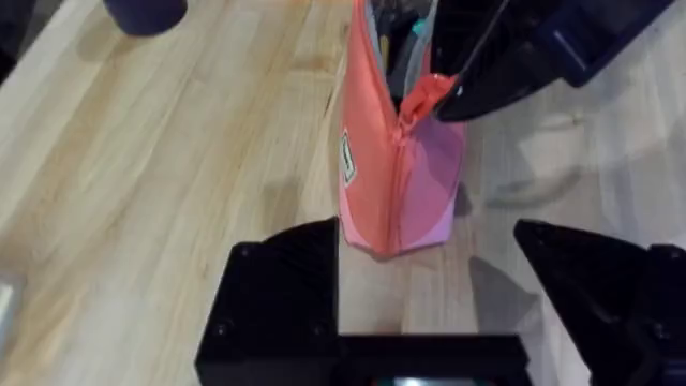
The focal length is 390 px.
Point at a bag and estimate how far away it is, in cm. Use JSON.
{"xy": [401, 148], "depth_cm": 21.7}
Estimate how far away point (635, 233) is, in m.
0.287
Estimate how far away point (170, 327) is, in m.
0.273
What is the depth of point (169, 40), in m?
0.394
